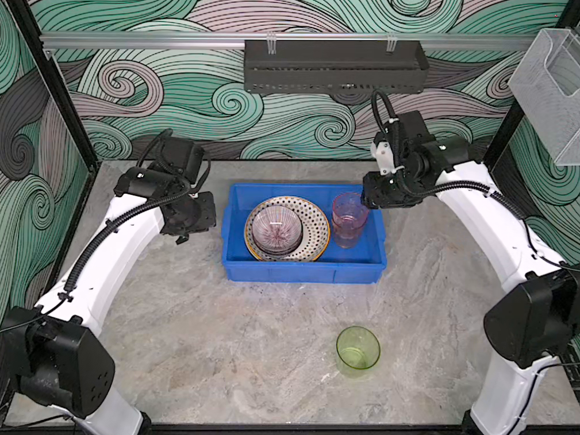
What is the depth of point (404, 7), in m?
0.922
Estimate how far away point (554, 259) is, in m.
0.493
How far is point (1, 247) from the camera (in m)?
0.873
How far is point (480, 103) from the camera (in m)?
1.129
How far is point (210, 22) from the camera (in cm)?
95.8
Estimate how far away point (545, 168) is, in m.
1.030
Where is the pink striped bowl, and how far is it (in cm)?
(277, 228), 98.7 cm
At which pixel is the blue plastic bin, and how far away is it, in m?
(241, 261), 1.005 m
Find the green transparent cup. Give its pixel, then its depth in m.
(358, 348), 0.871 m
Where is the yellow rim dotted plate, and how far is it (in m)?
(315, 223), 1.037 m
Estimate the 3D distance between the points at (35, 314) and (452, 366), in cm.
78.4
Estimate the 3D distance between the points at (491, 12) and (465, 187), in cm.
59.3
